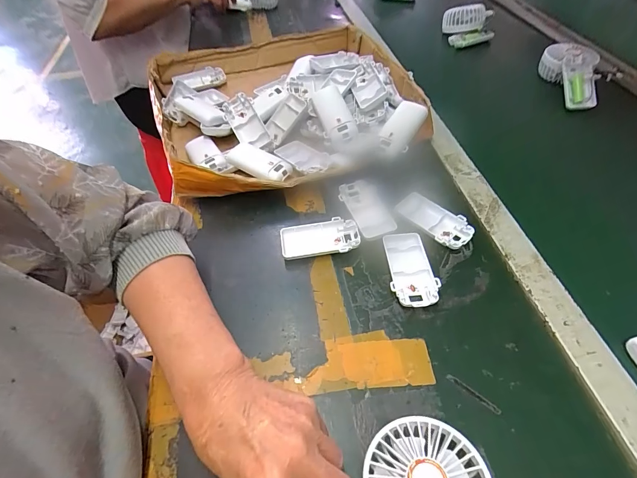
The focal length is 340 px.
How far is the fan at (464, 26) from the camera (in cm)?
74.7
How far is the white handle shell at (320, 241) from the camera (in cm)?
41.9
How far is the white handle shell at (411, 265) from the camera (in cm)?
39.0
